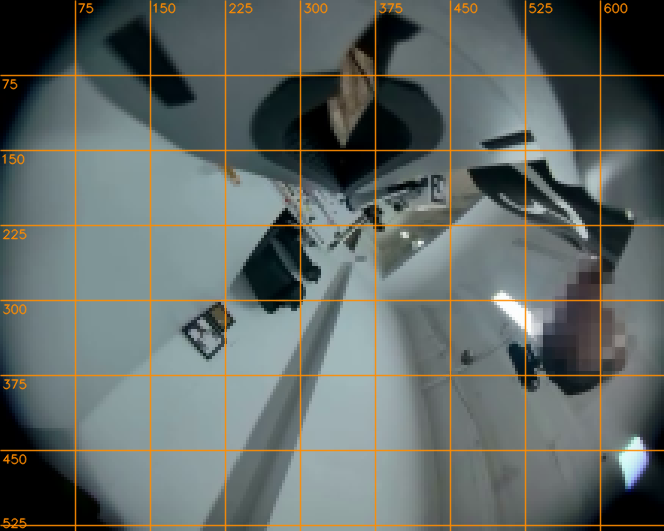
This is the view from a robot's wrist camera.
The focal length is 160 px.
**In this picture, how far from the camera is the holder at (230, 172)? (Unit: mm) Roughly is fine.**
roughly 186 mm

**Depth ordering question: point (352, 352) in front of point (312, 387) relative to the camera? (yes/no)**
no

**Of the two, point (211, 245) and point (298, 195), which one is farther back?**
point (211, 245)

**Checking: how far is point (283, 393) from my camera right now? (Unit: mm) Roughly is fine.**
roughly 693 mm

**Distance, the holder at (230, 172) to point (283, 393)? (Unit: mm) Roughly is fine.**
roughly 977 mm

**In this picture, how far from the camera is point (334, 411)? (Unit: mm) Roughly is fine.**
roughly 674 mm

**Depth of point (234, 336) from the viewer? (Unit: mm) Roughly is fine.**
roughly 726 mm

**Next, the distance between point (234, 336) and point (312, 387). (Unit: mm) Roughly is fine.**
roughly 504 mm

